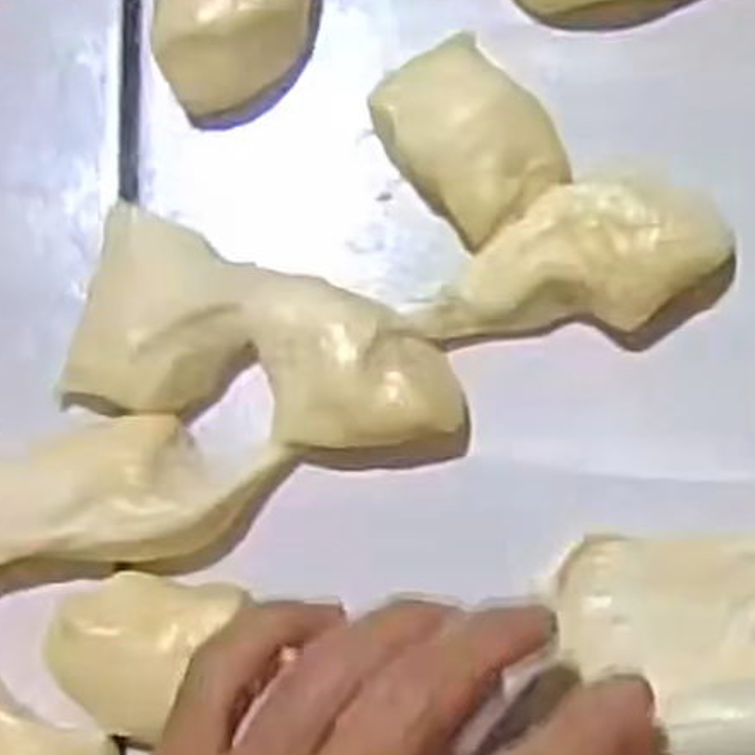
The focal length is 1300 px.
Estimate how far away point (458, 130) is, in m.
0.34
